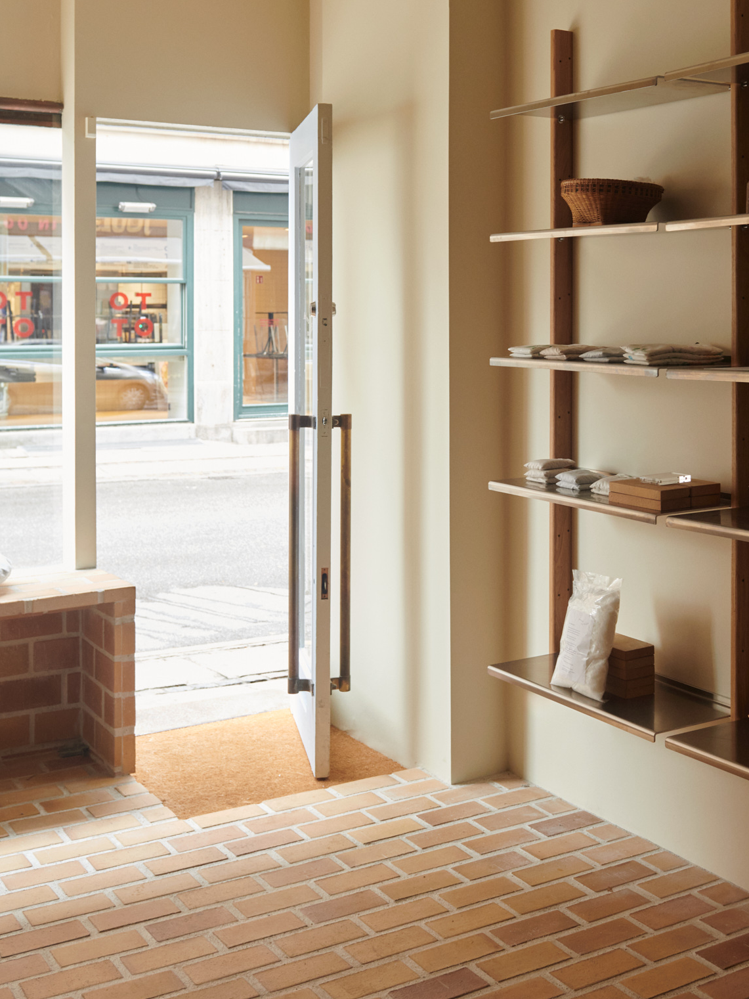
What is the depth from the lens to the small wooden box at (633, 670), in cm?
321.5
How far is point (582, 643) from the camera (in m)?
3.246
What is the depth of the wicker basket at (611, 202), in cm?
319.7
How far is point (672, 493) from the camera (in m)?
2.980
